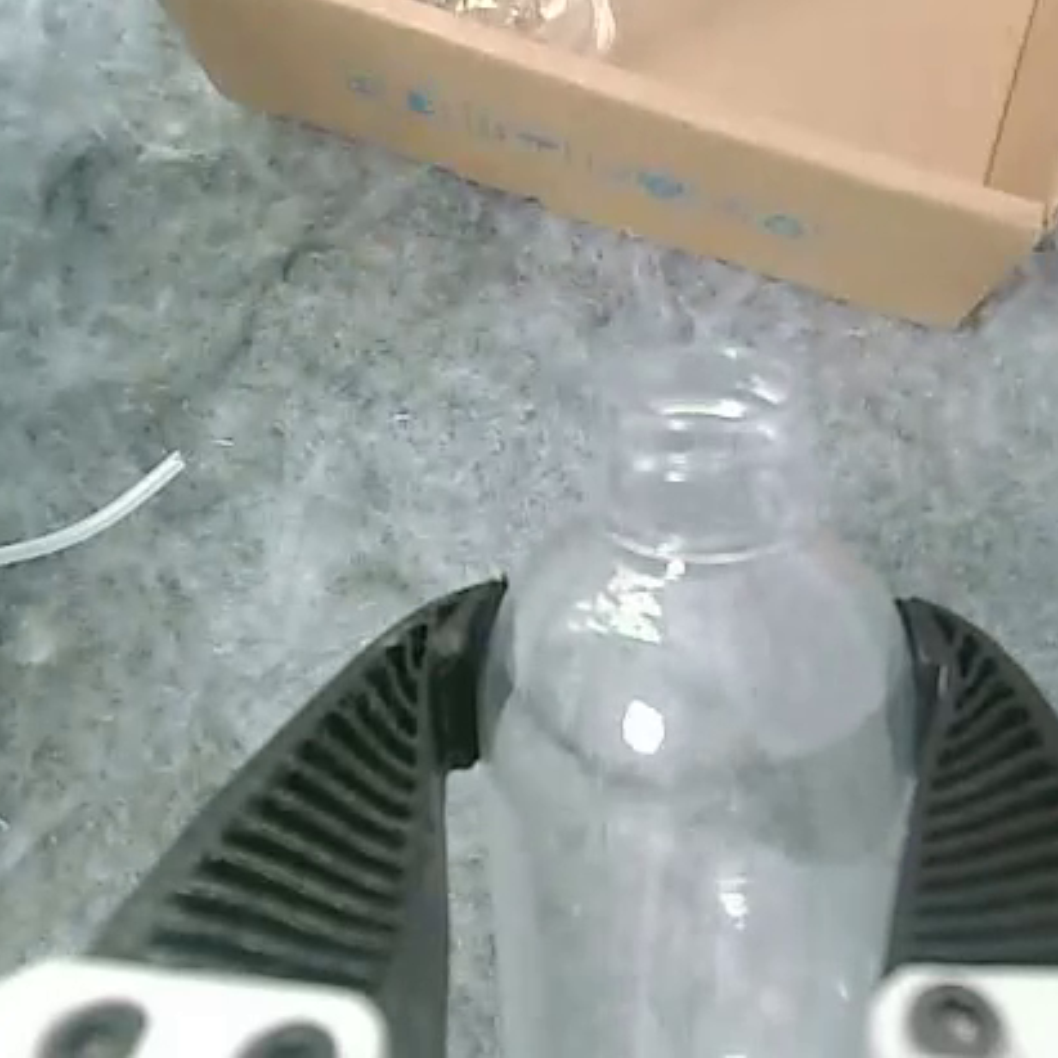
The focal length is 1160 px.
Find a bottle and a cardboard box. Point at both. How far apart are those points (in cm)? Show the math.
Bottle: at (701, 691), depth ≈ 12.2 cm
Cardboard box: at (855, 86), depth ≈ 23.8 cm
Offset in the image plane ≈ 10.4 cm
Depth offset = 23.8 - 12.2 = 11.6 cm
Straight-line distance = √(offset in the image plane² + depth offset²) = √(10.4² + 11.6²) = 15.6 cm
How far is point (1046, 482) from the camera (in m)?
0.22
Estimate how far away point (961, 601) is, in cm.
21.6
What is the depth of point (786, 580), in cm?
12.7
